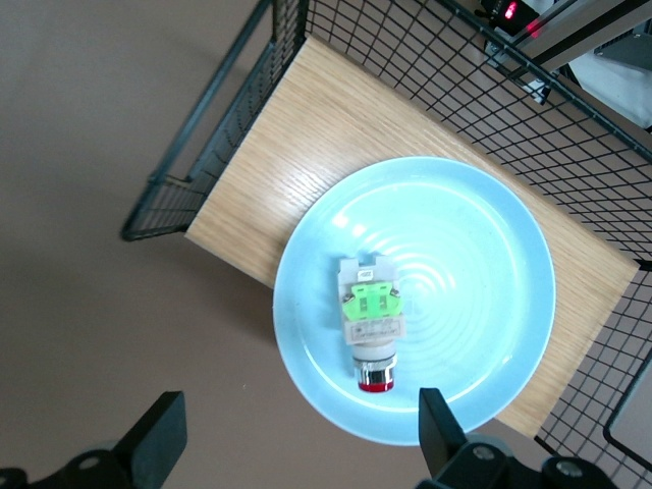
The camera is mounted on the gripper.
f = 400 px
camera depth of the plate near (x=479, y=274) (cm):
27
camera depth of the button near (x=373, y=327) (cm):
24
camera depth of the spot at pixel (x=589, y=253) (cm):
28
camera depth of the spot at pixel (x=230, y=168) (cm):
25
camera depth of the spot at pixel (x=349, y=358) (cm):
26
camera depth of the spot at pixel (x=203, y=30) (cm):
39
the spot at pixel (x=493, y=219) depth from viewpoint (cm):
26
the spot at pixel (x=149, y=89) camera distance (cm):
39
